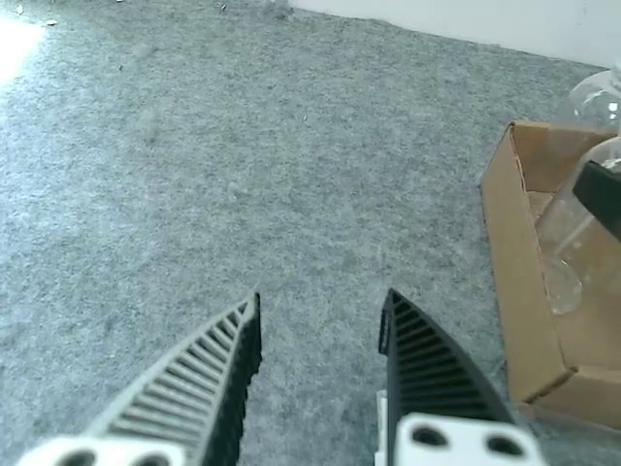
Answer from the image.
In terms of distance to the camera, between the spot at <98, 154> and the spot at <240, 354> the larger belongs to the spot at <98, 154>.
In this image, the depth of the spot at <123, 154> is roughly 0.295 metres.
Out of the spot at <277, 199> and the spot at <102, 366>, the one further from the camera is the spot at <277, 199>.
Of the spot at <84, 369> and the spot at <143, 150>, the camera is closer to the spot at <84, 369>.
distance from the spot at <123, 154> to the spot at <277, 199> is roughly 0.109 metres
